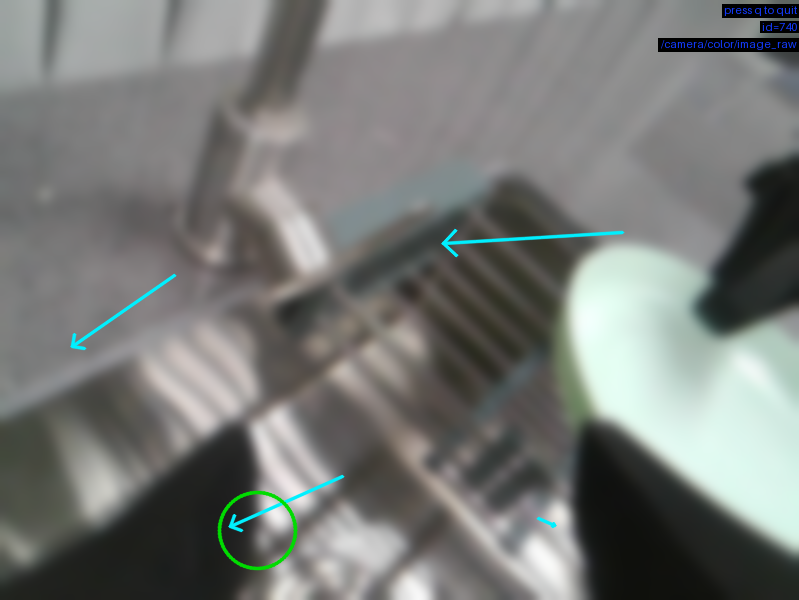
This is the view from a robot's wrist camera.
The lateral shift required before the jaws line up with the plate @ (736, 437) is 15 cm to the right.
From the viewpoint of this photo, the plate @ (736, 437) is 32 cm away.
